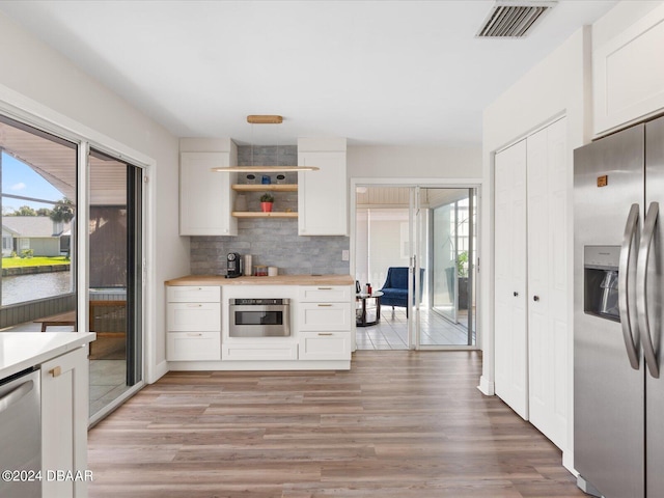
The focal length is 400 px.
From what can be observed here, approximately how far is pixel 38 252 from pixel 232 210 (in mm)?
2331

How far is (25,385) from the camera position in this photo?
1.28 metres

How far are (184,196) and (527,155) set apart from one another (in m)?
3.43

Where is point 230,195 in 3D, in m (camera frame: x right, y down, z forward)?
(-1.14, -0.60, 4.48)

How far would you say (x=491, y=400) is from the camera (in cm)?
331

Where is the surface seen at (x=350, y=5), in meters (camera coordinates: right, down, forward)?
(0.09, -1.22, 2.01)

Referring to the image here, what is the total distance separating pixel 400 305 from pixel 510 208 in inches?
137

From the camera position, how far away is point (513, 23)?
2.15 metres

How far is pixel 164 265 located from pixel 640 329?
12.6 feet

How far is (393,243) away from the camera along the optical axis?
6.71 meters

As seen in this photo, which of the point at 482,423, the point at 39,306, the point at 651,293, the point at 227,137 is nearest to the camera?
the point at 651,293

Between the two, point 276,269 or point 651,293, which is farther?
point 276,269

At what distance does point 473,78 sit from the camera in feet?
9.46

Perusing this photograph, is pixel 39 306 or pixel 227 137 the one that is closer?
pixel 39 306

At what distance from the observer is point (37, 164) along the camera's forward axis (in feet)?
7.83

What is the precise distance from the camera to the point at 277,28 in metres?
2.21

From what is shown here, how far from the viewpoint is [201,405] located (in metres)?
3.26

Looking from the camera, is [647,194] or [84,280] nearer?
[647,194]

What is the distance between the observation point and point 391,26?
7.22 feet

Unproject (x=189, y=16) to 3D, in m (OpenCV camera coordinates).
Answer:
(-0.75, -1.22, 2.09)

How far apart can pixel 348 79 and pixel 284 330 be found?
8.12ft

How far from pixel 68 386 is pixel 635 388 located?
2303mm

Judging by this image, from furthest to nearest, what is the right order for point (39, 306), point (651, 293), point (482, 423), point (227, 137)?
point (227, 137)
point (482, 423)
point (39, 306)
point (651, 293)
